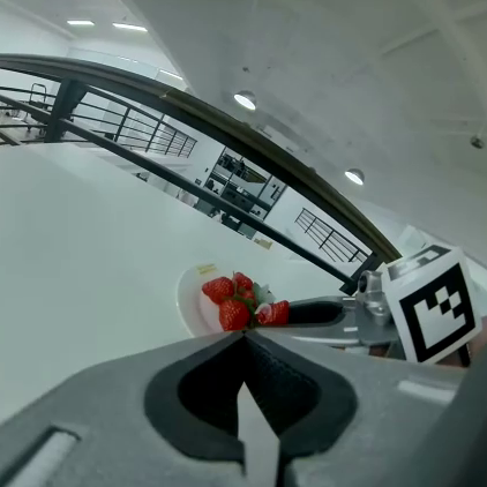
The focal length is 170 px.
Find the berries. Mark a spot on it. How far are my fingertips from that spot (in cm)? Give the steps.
Where the fingertips would meet: at (255, 328), depth ≈ 11.0 cm
Berries: at (227, 292), depth ≈ 19.4 cm
Forward = object depth − fingertip depth = 19.4 − 11.0 = 8.4 cm
Right of the fingertips ≈ -2.6 cm
Down from the fingertips ≈ -0.3 cm
Total distance = √(forward² + right² + down²) = √(8.4² + (-2.6)² + (-0.3)²) = 8.8 cm
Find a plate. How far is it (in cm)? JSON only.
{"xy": [193, 297], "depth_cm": 19.0}
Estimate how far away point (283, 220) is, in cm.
854.6
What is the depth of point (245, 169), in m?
7.631
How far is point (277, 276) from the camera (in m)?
0.396
